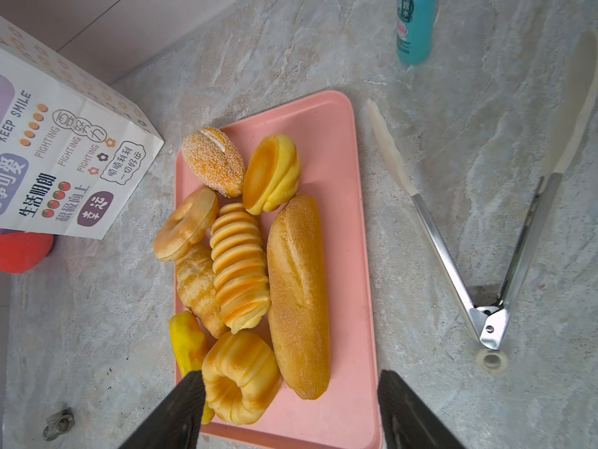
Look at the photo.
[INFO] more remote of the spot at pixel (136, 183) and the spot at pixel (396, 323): the spot at pixel (136, 183)
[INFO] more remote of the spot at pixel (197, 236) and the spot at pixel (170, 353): the spot at pixel (170, 353)
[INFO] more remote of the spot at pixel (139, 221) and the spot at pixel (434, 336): the spot at pixel (139, 221)
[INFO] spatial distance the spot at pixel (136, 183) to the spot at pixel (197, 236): 23.1 centimeters
